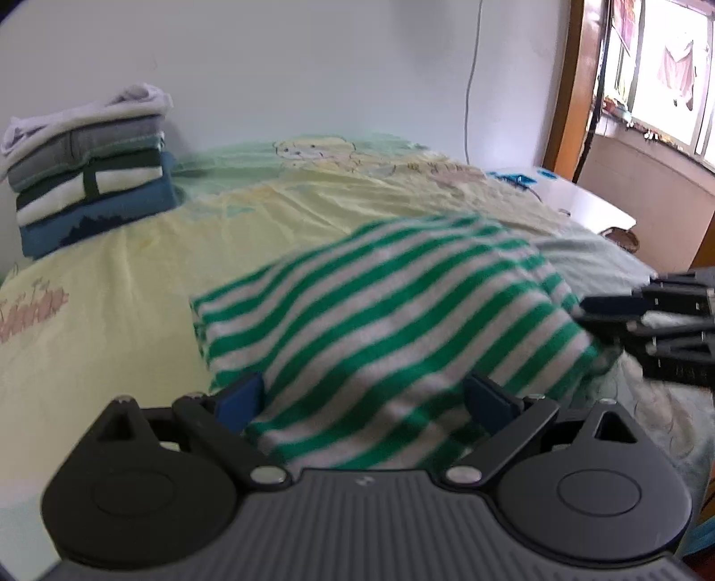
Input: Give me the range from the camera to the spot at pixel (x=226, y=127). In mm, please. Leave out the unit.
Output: 546
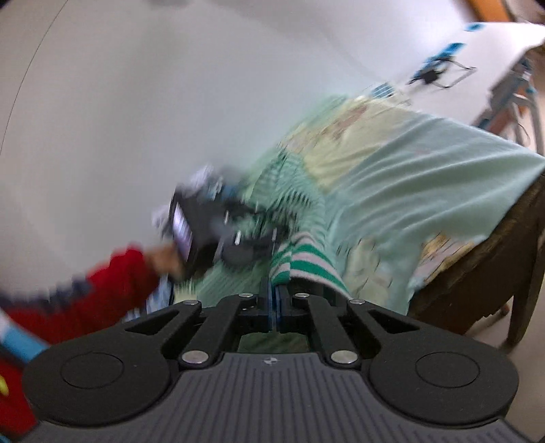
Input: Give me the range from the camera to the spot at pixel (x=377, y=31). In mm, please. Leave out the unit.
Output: 696
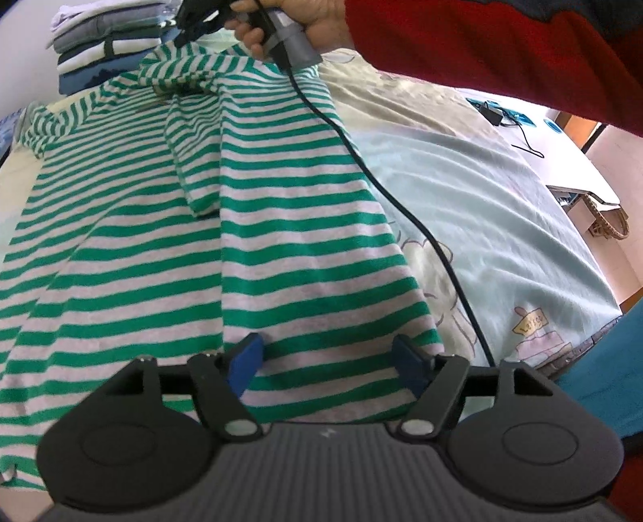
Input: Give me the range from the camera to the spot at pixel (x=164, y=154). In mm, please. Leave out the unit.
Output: 239
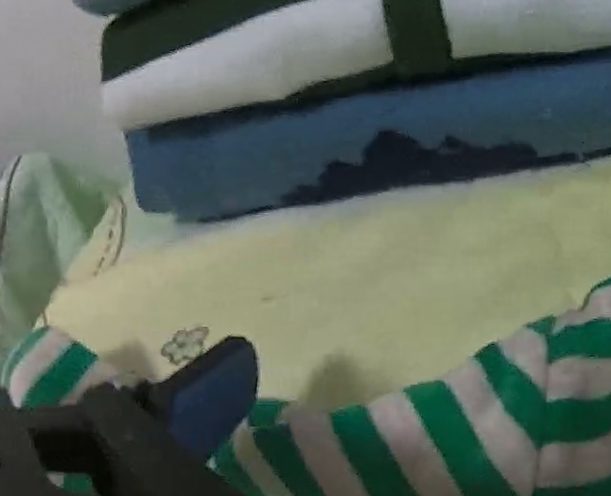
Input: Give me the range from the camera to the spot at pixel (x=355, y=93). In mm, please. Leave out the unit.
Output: 214
